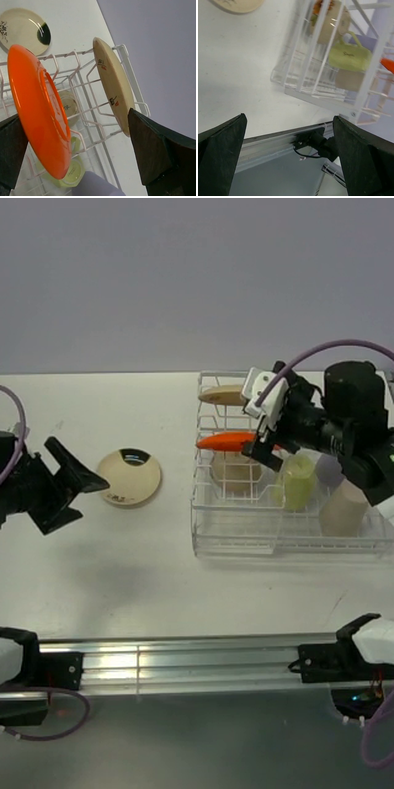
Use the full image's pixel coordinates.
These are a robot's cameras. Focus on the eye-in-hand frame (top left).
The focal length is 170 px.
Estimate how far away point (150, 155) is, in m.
0.097
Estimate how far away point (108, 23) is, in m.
0.672
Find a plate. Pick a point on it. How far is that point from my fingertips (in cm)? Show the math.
Where the fingertips would meet: at (79, 113), depth ≈ 14.9 cm
Plate: at (37, 114), depth ≈ 13.6 cm
Forward = object depth - fingertip depth = 13.6 - 14.9 = -1.3 cm
Right of the fingertips ≈ -3.3 cm
Down from the fingertips ≈ 0.0 cm
Total distance = √(forward² + right² + down²) = √((-1.3)² + (-3.3)² + 0.0²) = 3.5 cm
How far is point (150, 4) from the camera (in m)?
0.521
